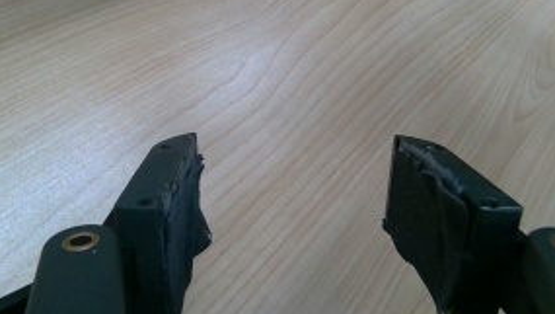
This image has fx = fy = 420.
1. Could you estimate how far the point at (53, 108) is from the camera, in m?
Roughly 0.155 m.
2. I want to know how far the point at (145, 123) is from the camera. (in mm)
Approximately 169 mm.
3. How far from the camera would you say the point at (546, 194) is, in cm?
It's about 26.8 cm away.
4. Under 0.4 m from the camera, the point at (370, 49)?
yes
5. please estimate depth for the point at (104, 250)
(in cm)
6.7 cm, roughly.
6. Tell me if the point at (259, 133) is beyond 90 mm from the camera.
yes
